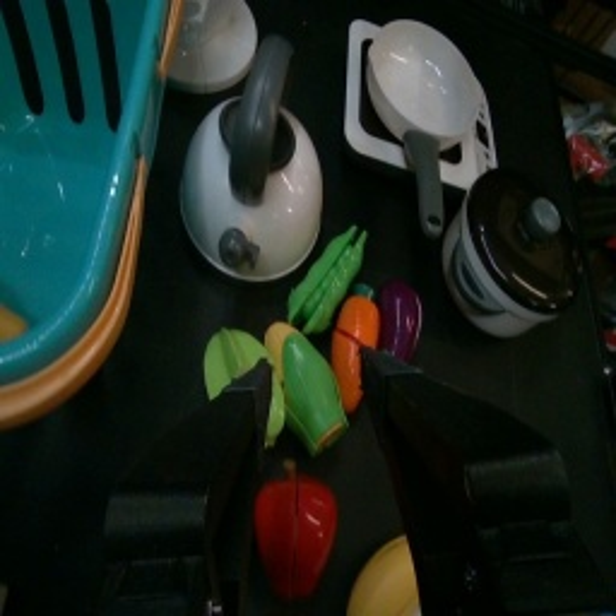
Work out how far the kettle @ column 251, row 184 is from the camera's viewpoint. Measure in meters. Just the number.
0.245
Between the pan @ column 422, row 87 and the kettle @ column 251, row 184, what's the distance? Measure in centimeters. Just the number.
22.8
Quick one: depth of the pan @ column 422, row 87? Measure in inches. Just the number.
14.9
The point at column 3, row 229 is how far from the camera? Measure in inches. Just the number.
10.9
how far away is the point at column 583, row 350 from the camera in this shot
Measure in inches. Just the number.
14.8
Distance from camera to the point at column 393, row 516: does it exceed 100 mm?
yes
